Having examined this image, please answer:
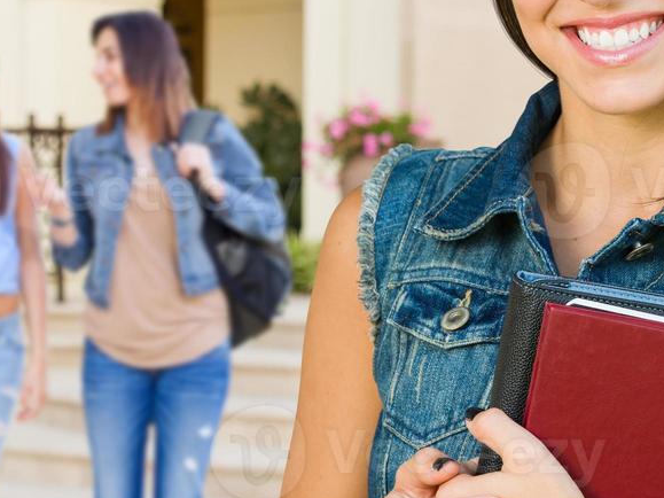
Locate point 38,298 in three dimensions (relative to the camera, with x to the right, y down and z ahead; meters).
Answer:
(-1.02, 0.17, 6.39)

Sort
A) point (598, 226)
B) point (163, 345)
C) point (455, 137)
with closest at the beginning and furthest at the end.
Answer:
1. point (598, 226)
2. point (163, 345)
3. point (455, 137)

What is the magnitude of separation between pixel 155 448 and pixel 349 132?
568 centimetres

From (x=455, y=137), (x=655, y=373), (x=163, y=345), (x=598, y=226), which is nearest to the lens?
(x=655, y=373)

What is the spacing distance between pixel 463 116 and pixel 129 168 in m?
5.59

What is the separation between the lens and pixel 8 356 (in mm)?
6070

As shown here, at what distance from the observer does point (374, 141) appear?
1123cm

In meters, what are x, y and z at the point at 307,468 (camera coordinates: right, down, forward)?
(-0.02, 0.22, 1.87)

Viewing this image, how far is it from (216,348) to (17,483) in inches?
100

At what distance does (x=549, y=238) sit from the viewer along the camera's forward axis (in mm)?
1802

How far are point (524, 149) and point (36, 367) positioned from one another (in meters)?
4.65

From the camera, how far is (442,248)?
1814 mm

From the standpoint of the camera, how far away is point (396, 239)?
184 centimetres

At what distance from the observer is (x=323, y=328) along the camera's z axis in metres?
1.87

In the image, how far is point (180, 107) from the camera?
247 inches

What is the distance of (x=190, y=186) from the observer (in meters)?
6.09

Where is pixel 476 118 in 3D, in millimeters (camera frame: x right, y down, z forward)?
(899, -810, 11465)

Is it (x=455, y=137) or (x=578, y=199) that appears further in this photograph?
(x=455, y=137)

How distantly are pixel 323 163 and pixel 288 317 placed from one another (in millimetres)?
2684

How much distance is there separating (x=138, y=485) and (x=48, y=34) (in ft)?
28.5

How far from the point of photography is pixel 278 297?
615cm

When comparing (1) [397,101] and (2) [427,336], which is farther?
(1) [397,101]
